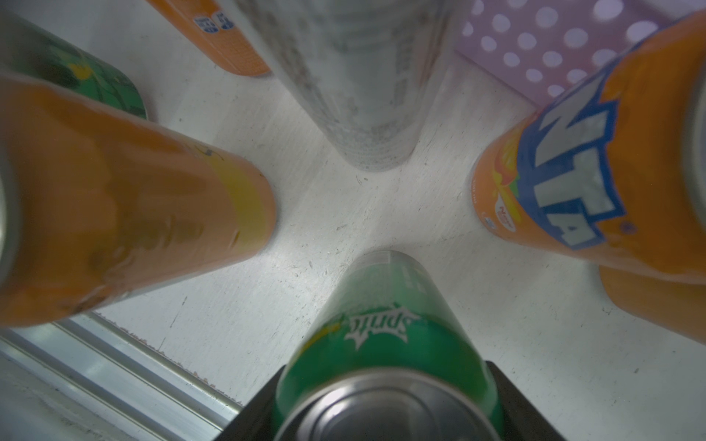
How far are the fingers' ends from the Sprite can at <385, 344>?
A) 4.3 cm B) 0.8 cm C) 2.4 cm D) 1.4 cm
A)
